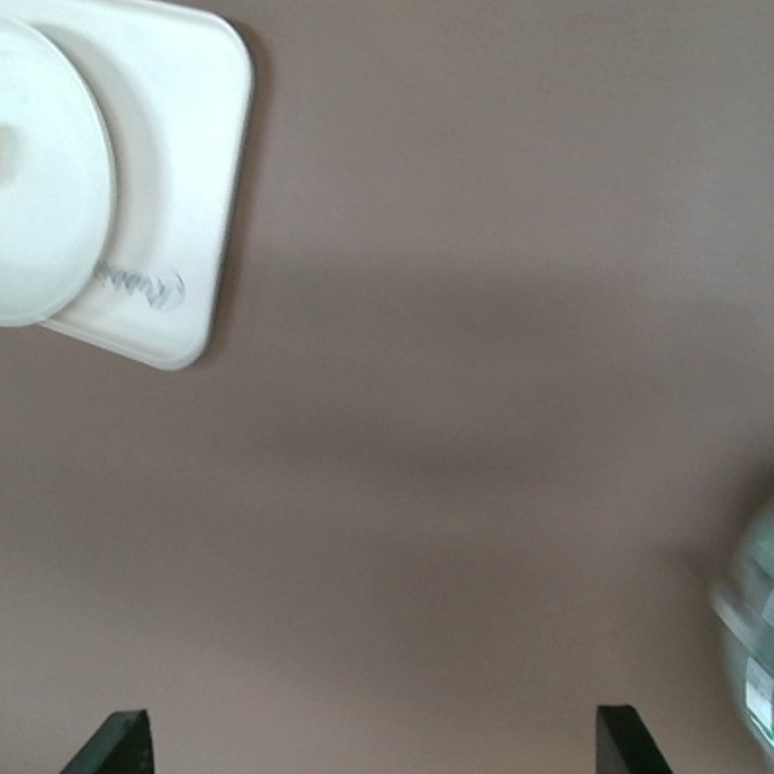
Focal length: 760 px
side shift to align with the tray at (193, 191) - left by 13.4 centimeters
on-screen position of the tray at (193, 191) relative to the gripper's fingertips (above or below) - above
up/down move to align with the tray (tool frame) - up by 18.5 centimeters
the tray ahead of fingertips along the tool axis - 34.1 centimeters
